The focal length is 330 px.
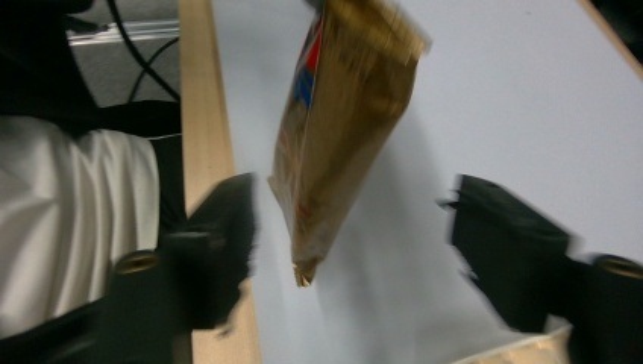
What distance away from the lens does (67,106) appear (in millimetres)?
355

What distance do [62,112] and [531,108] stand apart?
0.515m

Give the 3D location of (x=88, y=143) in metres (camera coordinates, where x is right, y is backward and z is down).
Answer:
(-0.252, -0.355, -0.042)

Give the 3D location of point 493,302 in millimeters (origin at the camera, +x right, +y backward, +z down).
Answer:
(42, -79, 29)

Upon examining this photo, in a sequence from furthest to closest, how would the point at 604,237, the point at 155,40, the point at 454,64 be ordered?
the point at 155,40
the point at 454,64
the point at 604,237

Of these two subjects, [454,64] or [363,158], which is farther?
[454,64]

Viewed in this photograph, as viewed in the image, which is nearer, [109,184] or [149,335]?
[149,335]

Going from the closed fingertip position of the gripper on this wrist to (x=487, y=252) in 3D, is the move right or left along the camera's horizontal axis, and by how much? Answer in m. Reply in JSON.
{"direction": "right", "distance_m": 0.031}

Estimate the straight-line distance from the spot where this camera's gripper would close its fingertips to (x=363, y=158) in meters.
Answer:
0.017

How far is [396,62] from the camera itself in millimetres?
90

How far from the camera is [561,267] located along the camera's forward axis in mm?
66

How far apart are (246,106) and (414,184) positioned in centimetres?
19.6

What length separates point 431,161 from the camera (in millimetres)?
341

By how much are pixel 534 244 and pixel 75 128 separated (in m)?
0.438

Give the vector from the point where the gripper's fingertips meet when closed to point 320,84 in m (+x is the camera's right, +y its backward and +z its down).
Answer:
(-0.009, -0.004, -0.041)

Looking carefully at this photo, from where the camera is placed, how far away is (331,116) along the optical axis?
114 mm

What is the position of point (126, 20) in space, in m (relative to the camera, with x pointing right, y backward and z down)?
(-0.714, -1.201, -0.592)

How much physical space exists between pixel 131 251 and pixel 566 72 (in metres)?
0.527

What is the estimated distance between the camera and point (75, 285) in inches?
10.55

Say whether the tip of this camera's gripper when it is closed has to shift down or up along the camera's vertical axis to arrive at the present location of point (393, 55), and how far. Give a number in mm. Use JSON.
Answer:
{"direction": "up", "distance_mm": 41}

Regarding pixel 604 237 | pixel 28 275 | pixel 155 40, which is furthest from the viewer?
pixel 155 40

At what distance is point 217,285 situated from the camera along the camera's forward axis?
2.73 inches

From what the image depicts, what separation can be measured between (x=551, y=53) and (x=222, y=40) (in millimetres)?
411

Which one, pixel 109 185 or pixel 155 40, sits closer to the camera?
pixel 109 185

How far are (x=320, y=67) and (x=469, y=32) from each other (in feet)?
1.291

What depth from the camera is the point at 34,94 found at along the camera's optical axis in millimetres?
333

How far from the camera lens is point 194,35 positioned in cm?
42.5
